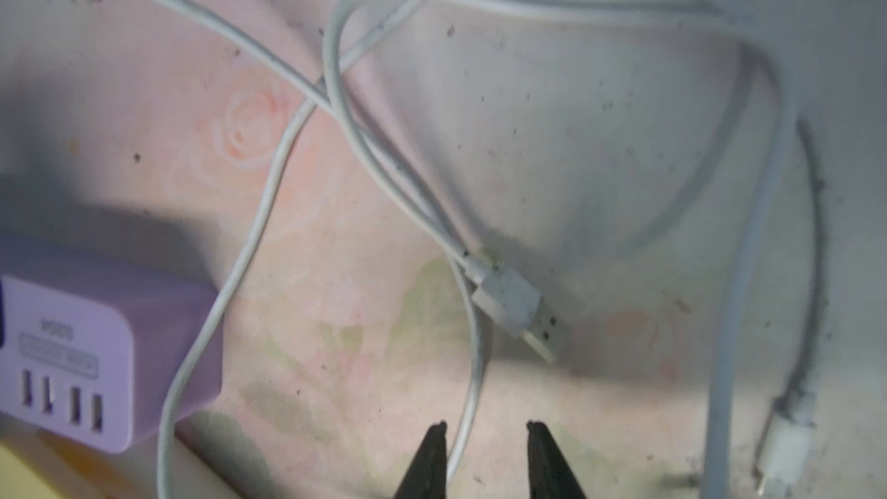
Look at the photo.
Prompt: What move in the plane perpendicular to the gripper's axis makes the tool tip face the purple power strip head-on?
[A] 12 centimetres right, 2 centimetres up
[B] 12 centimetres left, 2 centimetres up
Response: B

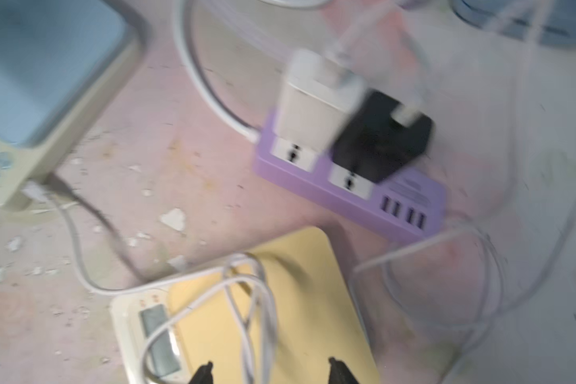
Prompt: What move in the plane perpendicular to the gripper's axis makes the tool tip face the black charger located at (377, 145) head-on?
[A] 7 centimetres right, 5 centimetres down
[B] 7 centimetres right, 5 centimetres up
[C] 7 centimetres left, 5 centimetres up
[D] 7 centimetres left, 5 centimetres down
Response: B

